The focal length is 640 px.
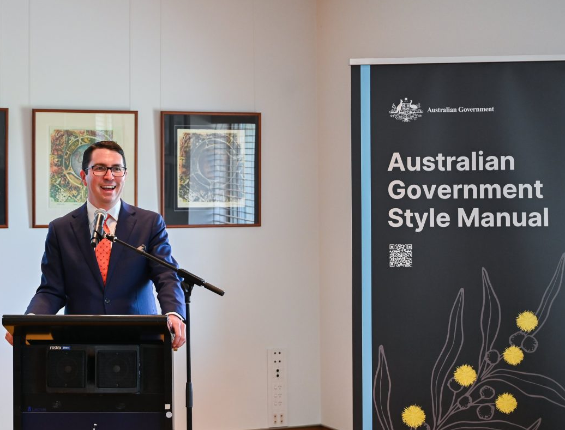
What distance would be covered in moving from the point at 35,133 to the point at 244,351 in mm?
1868

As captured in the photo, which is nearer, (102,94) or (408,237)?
(408,237)

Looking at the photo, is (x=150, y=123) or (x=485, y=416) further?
(x=150, y=123)

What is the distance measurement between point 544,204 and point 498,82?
54 centimetres

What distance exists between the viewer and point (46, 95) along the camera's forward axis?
3855 millimetres

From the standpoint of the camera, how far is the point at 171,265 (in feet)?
7.73

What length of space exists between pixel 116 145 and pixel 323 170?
1.84 metres

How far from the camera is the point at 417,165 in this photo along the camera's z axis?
8.88 ft

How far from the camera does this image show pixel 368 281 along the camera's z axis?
2.71 metres

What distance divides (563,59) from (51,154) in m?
2.82

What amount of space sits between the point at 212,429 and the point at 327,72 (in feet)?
7.93

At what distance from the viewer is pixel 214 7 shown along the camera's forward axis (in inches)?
163

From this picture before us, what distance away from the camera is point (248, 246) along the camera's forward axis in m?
4.15

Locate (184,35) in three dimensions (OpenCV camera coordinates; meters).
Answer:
(-0.62, -1.14, 4.08)

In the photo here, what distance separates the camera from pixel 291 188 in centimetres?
424

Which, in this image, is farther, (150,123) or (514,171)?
(150,123)

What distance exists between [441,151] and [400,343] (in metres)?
0.82

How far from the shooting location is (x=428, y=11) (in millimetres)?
3703

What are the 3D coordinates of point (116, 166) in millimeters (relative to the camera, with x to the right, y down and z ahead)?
(-676, -198, 2607)

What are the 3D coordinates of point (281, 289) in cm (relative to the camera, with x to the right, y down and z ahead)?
(-1, 49, 420)

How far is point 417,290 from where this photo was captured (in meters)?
2.69
